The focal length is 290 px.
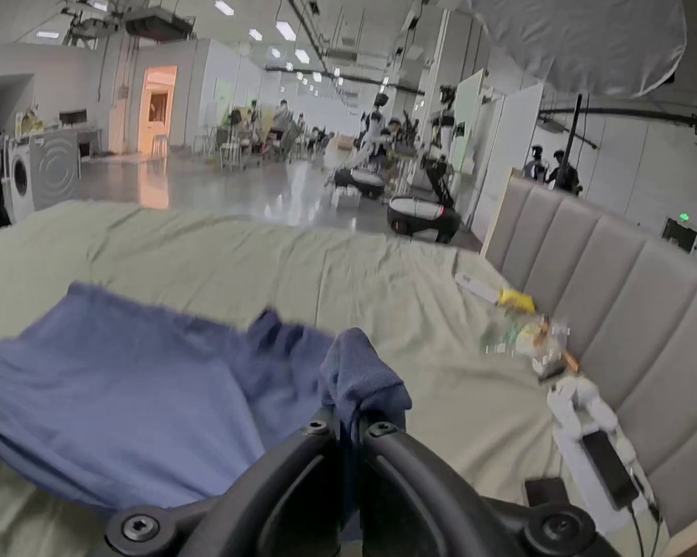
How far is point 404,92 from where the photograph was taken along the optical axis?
233.18 inches

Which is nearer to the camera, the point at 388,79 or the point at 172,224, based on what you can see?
the point at 172,224

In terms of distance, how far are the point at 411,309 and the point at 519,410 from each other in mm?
320

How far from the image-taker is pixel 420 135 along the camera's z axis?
7.749 feet

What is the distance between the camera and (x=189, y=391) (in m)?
0.346

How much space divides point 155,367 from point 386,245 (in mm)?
802

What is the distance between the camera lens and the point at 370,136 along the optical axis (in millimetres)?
3684

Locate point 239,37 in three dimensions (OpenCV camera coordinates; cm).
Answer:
(-269.9, -596.4, 529.6)

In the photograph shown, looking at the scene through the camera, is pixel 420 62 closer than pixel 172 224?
No

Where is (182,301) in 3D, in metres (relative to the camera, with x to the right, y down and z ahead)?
(-0.327, 0.044, 0.517)

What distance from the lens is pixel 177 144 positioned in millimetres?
5744

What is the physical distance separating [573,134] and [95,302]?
1817 mm

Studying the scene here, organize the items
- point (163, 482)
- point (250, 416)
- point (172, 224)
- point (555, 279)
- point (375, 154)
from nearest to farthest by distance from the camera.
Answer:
1. point (163, 482)
2. point (250, 416)
3. point (555, 279)
4. point (172, 224)
5. point (375, 154)

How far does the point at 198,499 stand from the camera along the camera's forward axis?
0.224 meters

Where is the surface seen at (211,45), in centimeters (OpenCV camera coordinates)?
(-312.5, -532.2, 480.9)

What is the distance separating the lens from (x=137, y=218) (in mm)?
856

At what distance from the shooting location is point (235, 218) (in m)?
0.999

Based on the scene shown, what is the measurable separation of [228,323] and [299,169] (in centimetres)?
554.4

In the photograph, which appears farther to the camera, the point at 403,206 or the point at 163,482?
the point at 403,206

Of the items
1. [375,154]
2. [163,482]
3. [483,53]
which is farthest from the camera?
[483,53]

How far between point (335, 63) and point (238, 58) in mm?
2470

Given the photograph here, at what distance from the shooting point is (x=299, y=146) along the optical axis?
6248 millimetres

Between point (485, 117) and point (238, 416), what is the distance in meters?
4.188
